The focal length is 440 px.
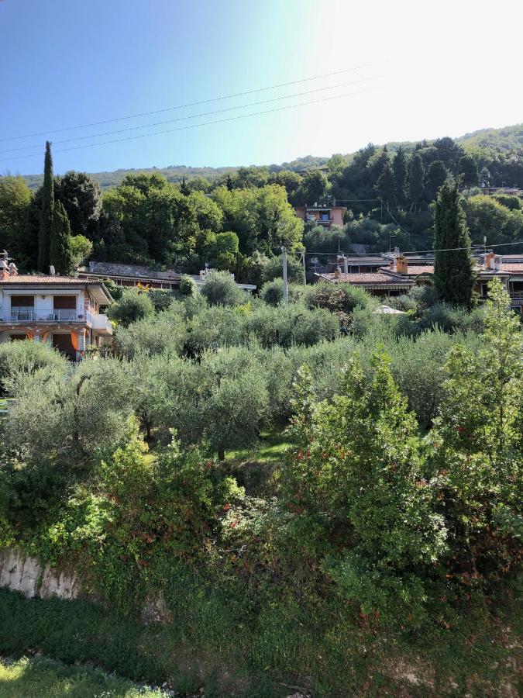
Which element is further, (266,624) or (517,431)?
(266,624)

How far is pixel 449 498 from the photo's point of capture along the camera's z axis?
9070 mm

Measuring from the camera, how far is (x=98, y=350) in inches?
1118

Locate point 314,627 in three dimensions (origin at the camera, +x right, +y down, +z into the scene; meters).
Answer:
(1.15, 6.07, 9.52)

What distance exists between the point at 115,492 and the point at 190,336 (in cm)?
1720

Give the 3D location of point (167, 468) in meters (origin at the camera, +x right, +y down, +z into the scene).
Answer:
(-2.41, 3.07, 11.23)

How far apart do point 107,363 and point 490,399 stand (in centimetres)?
1355

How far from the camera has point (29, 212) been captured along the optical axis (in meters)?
42.1

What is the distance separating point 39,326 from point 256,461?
68.5ft

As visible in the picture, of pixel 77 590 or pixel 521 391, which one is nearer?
pixel 521 391

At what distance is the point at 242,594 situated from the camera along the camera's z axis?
1042 centimetres

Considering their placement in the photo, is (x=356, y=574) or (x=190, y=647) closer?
(x=356, y=574)

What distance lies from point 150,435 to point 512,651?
1312 centimetres

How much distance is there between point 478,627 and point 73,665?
8915 mm

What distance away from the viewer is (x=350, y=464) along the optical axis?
344 inches

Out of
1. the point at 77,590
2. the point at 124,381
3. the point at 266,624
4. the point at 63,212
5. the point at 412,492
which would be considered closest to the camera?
the point at 412,492

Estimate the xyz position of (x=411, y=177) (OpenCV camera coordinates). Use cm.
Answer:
(2705, -3104, 7906)

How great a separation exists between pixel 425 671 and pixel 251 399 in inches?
337

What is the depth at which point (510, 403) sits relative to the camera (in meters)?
8.32

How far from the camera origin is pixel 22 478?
1248 centimetres

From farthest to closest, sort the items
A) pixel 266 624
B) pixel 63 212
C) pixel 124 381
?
1. pixel 63 212
2. pixel 124 381
3. pixel 266 624

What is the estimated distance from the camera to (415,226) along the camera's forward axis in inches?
2950

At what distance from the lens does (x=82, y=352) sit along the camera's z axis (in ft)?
94.4
